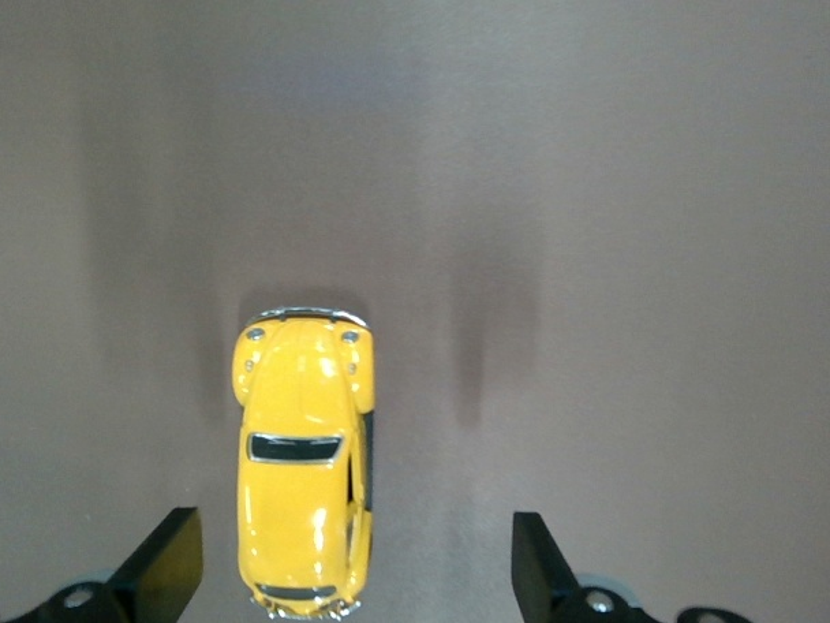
camera-to-car distance	15.4 centimetres
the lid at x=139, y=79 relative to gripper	Not visible
